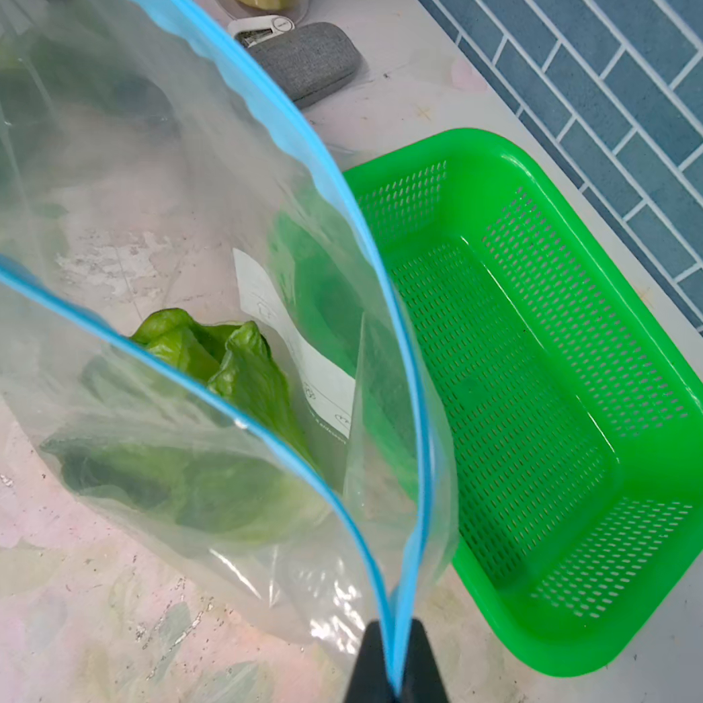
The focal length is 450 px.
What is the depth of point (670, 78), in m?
0.458
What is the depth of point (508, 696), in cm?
37.3
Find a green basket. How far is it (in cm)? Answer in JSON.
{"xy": [598, 473], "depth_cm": 44.6}
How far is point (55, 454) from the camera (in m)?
0.326
